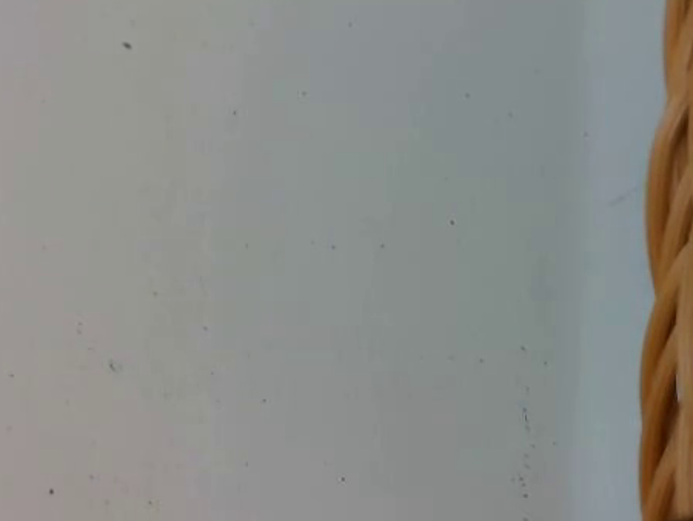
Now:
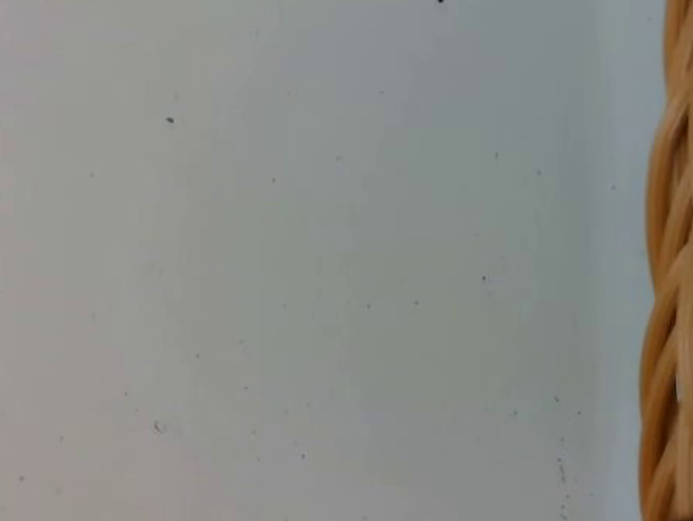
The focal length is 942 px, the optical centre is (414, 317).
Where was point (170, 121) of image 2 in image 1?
[128, 47]
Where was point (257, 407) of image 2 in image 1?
[217, 349]
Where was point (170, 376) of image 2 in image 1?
[125, 315]
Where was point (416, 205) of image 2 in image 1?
[385, 146]
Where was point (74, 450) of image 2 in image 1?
[24, 388]
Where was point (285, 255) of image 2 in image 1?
[248, 192]
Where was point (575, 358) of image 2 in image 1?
[543, 308]
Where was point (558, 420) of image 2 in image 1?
[524, 370]
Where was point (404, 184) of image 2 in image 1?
[373, 123]
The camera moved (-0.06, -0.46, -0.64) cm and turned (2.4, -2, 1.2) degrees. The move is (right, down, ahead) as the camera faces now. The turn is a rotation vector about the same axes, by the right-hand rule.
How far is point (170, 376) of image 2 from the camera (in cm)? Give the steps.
Same point in image 1: (125, 315)
Lens distortion: small
Without the rotation = (125, 315) rotated by (-2.4, 2, -1.2) degrees = (161, 360)
Parallax in y = 360 - 376 = -16 px
Pixels from centre = 360 - 317 = 43 px
Depth = (focal length * move down - pixels from centre * move ahead) / parallax = (942 * (-0.46) - 43 * (-0.64)) / (-16) = (-433.32 - (-27.52)) / (-16) = -405.8 / (-16) = 25.4 cm
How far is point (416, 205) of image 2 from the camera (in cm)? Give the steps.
Same point in image 1: (385, 146)
Lens distortion: small
Without the rotation = (385, 146) rotated by (-2.4, 2, -1.2) degrees = (415, 187)
Parallax in y = 187 - 205 = -18 px
Pixels from centre = 187 - 317 = -130 px
Depth = (focal length * move down - pixels from centre * move ahead) / parallax = (942 * (-0.46) - (-130) * (-0.64)) / (-18) = (-433.32 - 83.2) / (-18) = -516.52 / (-18) = 28.7 cm
